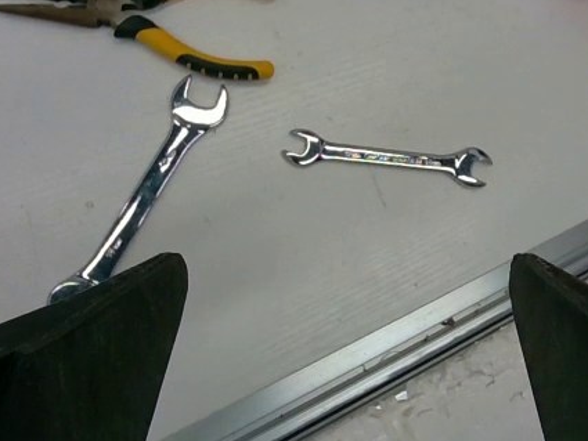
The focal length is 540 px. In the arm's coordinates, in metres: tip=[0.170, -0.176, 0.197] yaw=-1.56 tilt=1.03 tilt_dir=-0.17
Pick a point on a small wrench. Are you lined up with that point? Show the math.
Small wrench: pixel (386, 158)
Spot straight below the gripper: (268, 267)
Error right in the image ≈ 0.080 m
Error up in the image ≈ 0.074 m
Image right, in the arm's axes = (cos(yaw), sin(yaw)) = (cos(-1.56), sin(-1.56)) = (0.011, -1.000)
Image up, in the arm's axes = (-sin(yaw), cos(yaw)) = (1.000, 0.011)
Move = error right · image right + error up · image up = 0.080 · (0.011, -1.000) + 0.074 · (1.000, 0.011) = (0.075, -0.079) m
Goal = tip + move = (0.170, -0.176) + (0.075, -0.079) = (0.245, -0.255) m
Distance to move = √(0.075² + (-0.079)²) = 0.109 m
Lined up (within 0.02 m)? 0.109 ≥ 0.02, so no
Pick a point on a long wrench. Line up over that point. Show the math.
Long wrench: pixel (150, 198)
Spot straight below the gripper: (268, 267)
Error right in the image ≈ -0.072 m
Error up in the image ≈ 0.042 m
Image right, in the arm's axes = (cos(yaw), sin(yaw)) = (cos(-1.56), sin(-1.56)) = (0.011, -1.000)
Image up, in the arm's axes = (-sin(yaw), cos(yaw)) = (1.000, 0.011)
Move = error right · image right + error up · image up = -0.072 · (0.011, -1.000) + 0.042 · (1.000, 0.011) = (0.041, 0.072) m
Goal = tip + move = (0.170, -0.176) + (0.041, 0.072) = (0.211, -0.104) m
Distance to move = √(0.041² + 0.072²) = 0.083 m
Lined up to begin with (within 0.02 m)? 0.083 ≥ 0.02, so no
